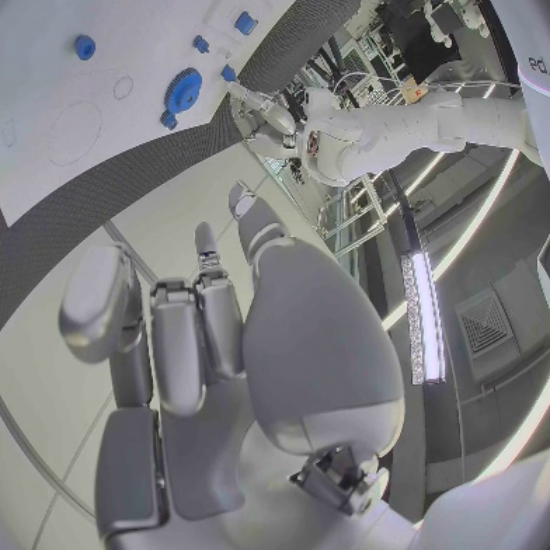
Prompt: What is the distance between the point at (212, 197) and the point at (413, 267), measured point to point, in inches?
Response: I get 43.0 in.

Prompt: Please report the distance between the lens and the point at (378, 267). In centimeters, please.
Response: It's 277.3 cm away.

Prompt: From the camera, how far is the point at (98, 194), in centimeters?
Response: The point at (98, 194) sits about 20.1 cm away.

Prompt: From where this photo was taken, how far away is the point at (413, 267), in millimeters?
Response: Close to 591 mm.

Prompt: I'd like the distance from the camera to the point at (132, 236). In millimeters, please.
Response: The depth is 707 mm.

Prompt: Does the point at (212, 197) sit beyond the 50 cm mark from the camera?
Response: Yes.

